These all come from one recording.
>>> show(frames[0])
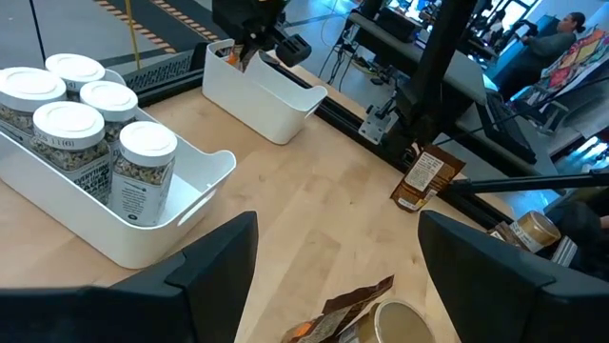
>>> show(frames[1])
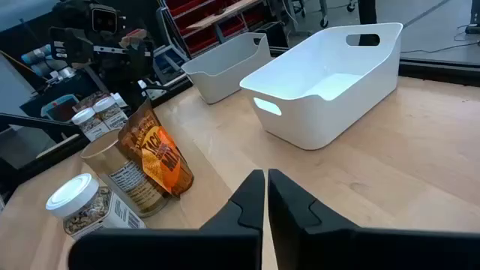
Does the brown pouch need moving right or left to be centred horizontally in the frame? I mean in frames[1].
Right
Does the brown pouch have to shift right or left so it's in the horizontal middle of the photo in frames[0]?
Left
